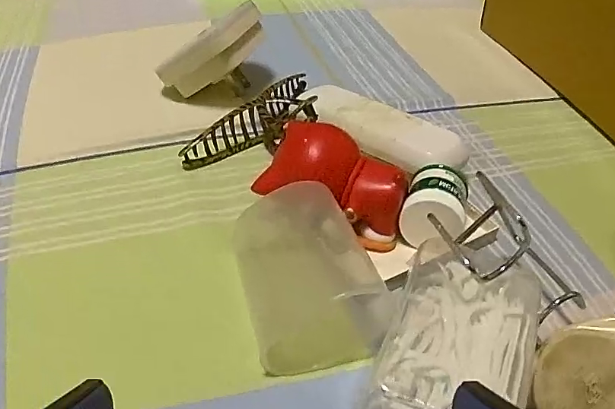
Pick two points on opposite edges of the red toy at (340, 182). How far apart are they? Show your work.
Real size: about 6.4 cm
Edge pixels: (276, 150), (399, 211)
Size in pixels = sqrt((399 - 276)^2 + (211 - 150)^2) = 137 px
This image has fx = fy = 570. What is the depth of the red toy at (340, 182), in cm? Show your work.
Depth = focal length * real size / size in pixels = 570 * 6.4 / 137 = 26.6 cm
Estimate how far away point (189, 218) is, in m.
0.28
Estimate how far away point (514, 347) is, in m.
0.20
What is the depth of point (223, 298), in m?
0.25
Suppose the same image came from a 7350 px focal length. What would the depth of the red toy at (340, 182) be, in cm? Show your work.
Depth = focal length * real size / size in pixels = 7350 * 6.4 / 137 = 343.4 cm
